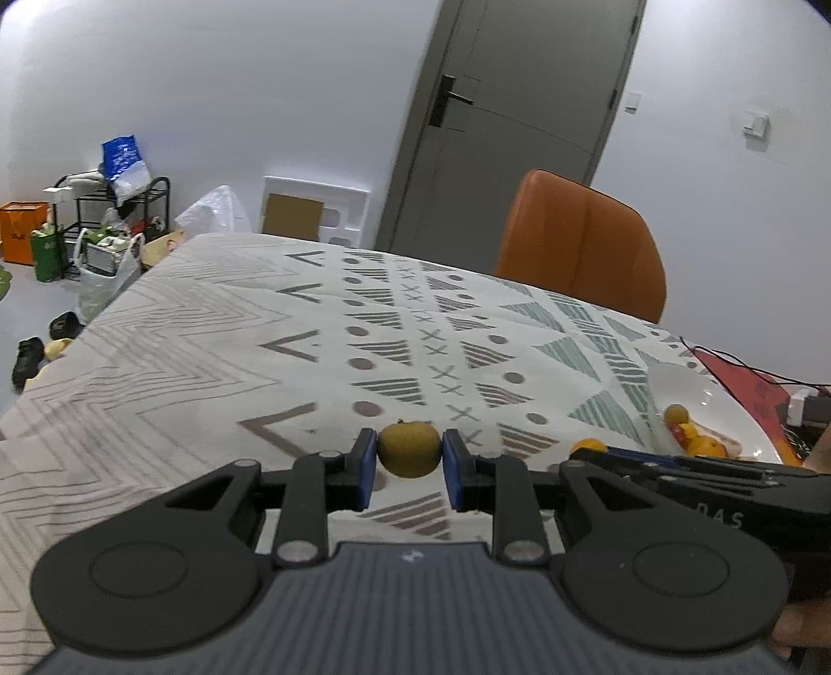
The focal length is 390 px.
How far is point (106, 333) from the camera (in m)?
0.220
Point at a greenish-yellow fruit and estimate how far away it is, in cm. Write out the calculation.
Location: (408, 446)
Edges: (409, 422), (409, 477)
Span in the image = 477 − 422 = 55 px
Actual span ≈ 2.0 cm
Distance from the camera = focal length × actual span ÷ span in the image = 390 × 2.0 ÷ 55 = 14.2 cm
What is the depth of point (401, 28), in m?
1.144
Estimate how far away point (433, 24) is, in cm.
113.7
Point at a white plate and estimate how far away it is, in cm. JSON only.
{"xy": [711, 406], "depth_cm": 32.8}
